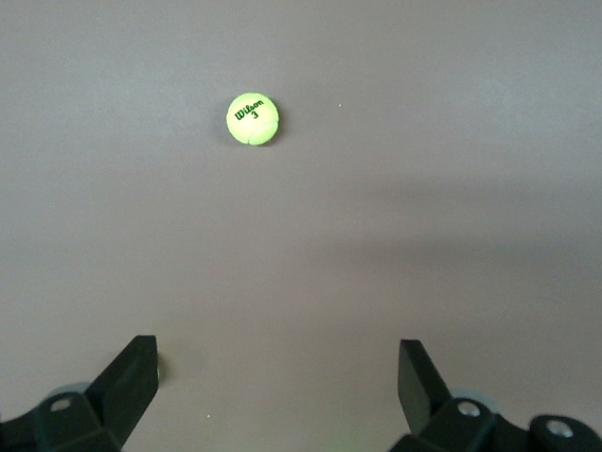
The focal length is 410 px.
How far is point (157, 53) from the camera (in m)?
0.57
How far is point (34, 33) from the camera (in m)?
0.56
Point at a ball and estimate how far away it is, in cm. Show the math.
Location: (253, 120)
Edges: (226, 119), (279, 119)
Size in the image = 279 − 226 = 53 px
True size ≈ 6.9 cm
Depth = focal length × true size ÷ size in the image = 410 × 6.9 ÷ 53 = 53.4 cm
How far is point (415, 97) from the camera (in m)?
0.58
